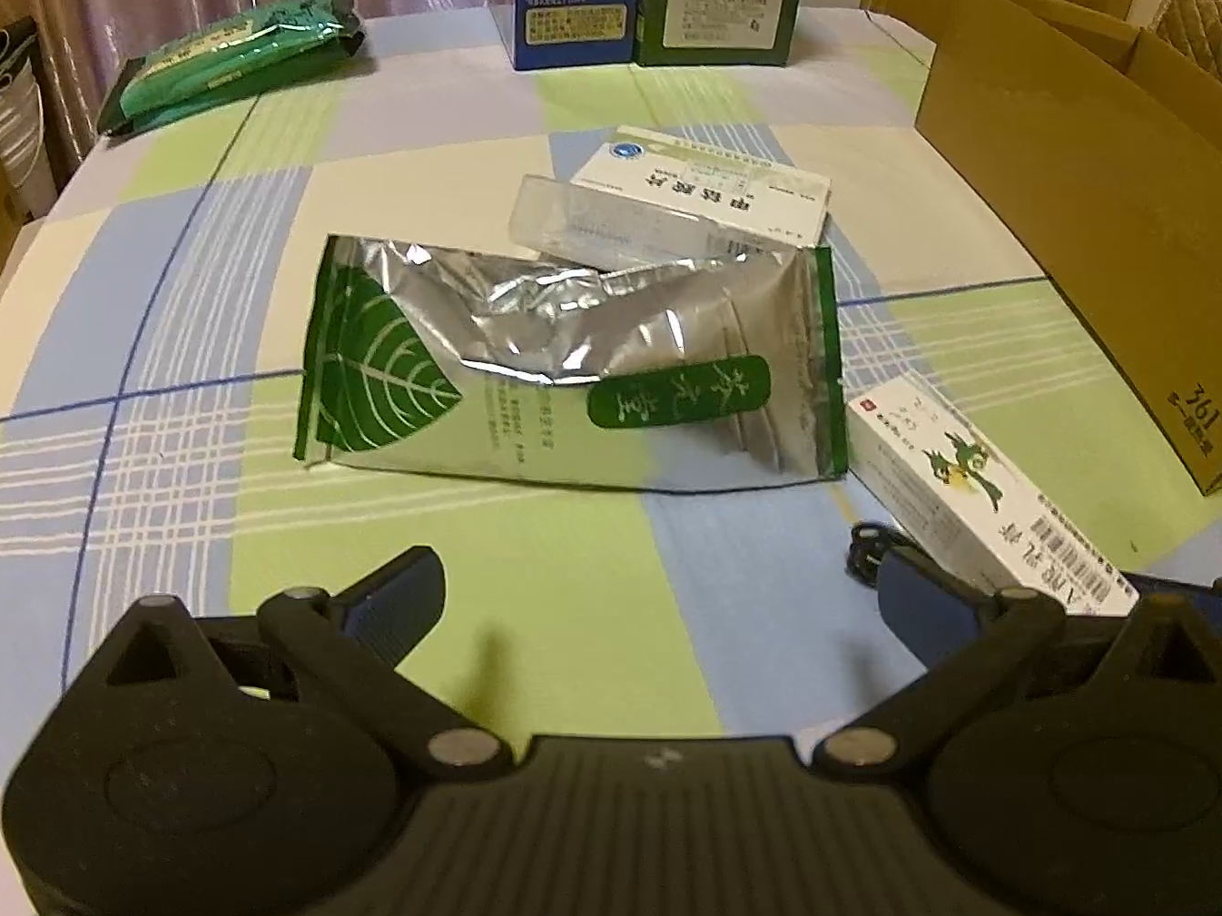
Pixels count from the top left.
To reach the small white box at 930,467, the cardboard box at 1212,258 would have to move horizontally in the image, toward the left.
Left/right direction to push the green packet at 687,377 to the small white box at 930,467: right.
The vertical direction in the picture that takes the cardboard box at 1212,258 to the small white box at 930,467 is down.
